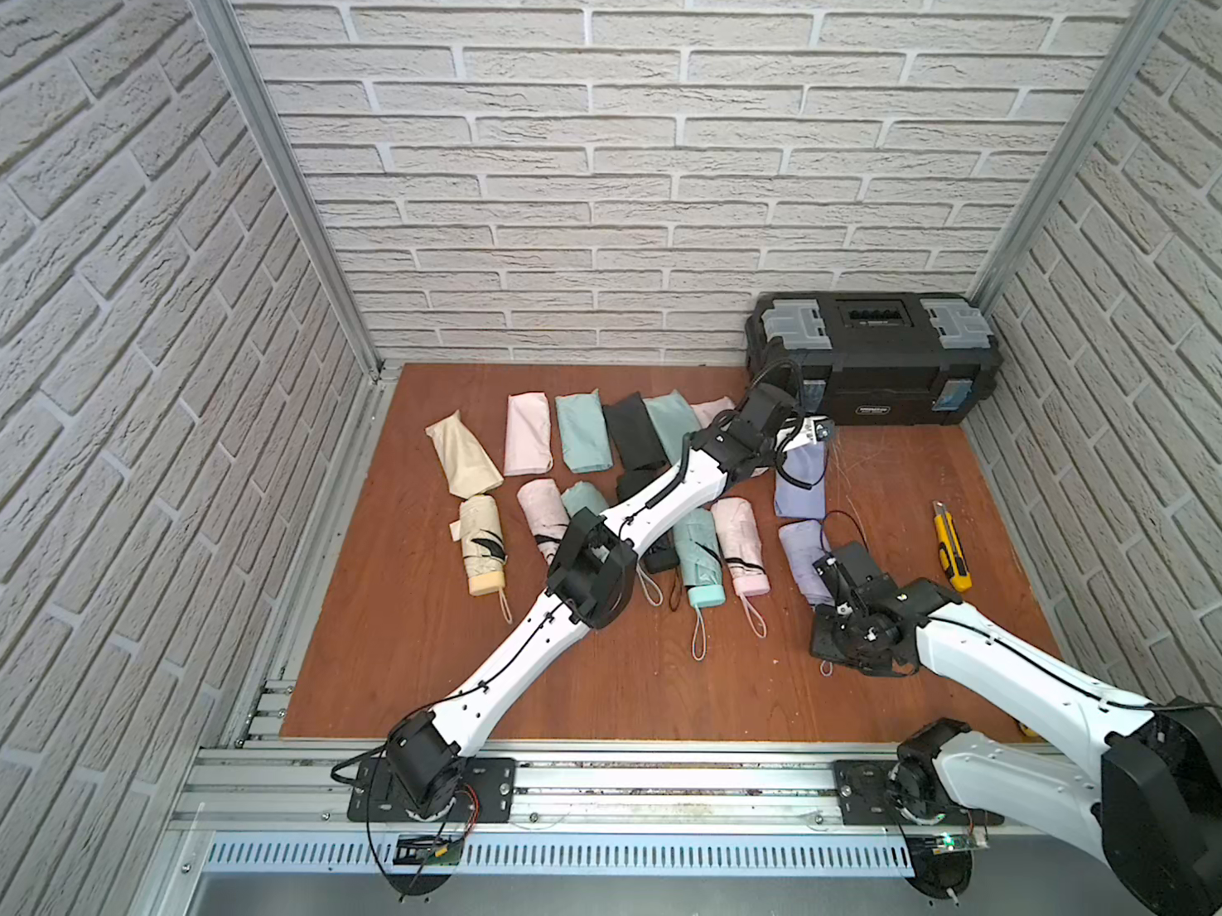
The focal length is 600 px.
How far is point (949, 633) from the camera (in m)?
0.568
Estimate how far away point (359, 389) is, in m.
1.232
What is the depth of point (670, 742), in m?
0.807
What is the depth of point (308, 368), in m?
1.028
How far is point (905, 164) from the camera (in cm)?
95.4
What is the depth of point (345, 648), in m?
0.870
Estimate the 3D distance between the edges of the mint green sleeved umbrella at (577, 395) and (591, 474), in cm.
16.8
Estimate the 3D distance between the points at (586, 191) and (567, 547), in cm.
59.3
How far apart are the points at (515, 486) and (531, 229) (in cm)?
44.7
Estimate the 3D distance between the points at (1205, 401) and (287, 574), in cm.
129.1
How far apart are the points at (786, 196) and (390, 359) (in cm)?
83.9
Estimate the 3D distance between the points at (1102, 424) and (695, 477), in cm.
60.0
